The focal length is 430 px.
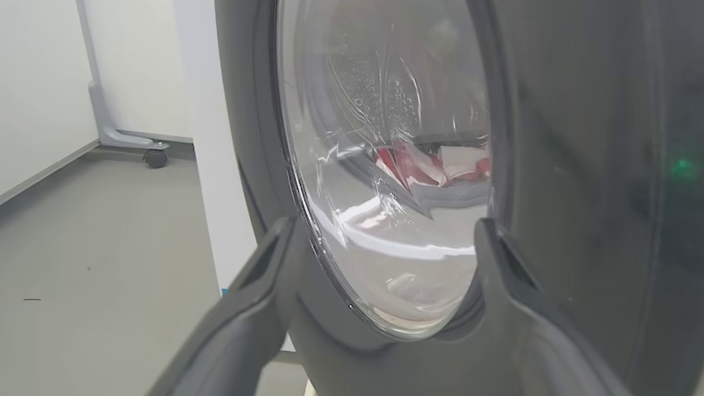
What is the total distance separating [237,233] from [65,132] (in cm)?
87.6

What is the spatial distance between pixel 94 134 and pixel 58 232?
14.41 inches

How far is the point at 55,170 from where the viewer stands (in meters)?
1.202

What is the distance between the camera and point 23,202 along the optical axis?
1161 millimetres

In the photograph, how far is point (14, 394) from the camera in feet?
2.152

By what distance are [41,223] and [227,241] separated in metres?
0.738

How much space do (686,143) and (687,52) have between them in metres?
0.019

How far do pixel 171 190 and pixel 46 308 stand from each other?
0.468 m

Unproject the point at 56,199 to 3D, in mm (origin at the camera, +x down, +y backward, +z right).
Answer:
(5, -1171, -760)

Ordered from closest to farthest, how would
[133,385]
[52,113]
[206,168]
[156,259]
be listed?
[206,168] → [133,385] → [156,259] → [52,113]

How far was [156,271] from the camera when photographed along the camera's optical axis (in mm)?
918

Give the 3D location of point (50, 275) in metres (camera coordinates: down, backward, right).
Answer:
(0.155, -0.901, -0.596)

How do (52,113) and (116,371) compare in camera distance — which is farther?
(52,113)

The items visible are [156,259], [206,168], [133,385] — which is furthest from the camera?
[156,259]

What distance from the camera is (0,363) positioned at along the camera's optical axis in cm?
70.6

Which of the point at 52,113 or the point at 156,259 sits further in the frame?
the point at 52,113

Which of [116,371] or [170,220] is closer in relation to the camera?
[116,371]

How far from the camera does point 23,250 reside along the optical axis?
980 millimetres

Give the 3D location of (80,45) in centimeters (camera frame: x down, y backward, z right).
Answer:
(-40.1, -117.6, -71.1)

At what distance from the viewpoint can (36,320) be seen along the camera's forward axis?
0.794 m

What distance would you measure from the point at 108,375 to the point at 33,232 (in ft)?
1.759

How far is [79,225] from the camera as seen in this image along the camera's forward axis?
1.068 meters

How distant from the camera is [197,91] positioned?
0.505m
